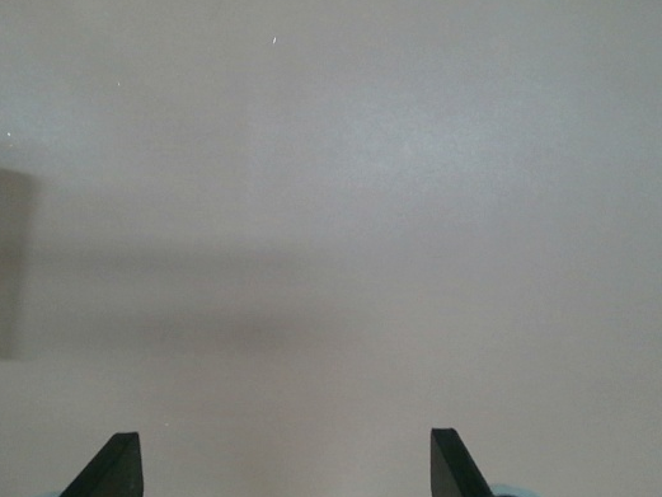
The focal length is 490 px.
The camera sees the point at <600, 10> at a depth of 58.9 centimeters.
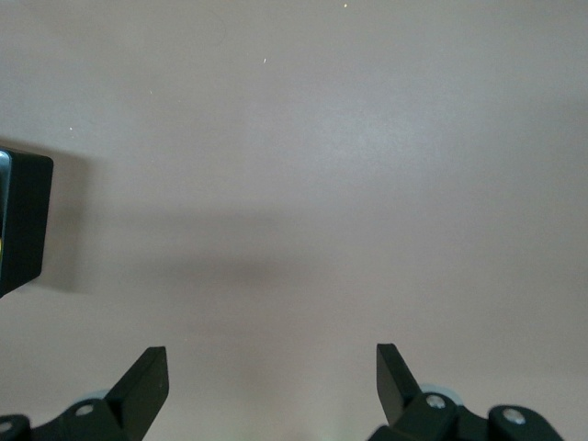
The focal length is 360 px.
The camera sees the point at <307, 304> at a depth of 64.0 centimeters.
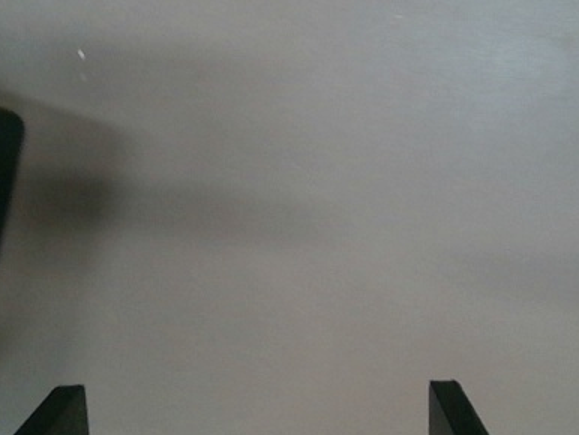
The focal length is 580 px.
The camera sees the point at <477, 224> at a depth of 38.1 centimeters.
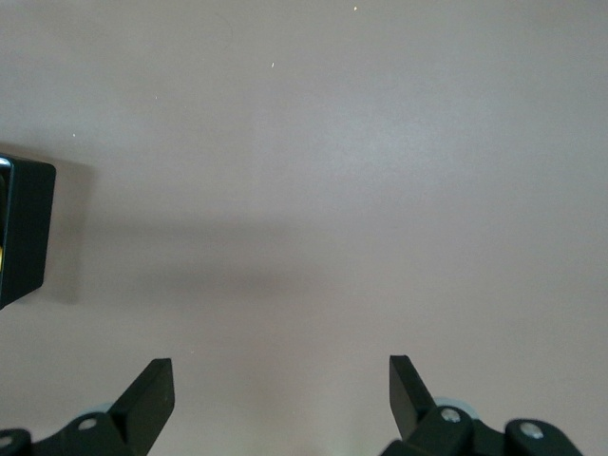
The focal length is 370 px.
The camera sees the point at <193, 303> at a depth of 64.8 centimeters.
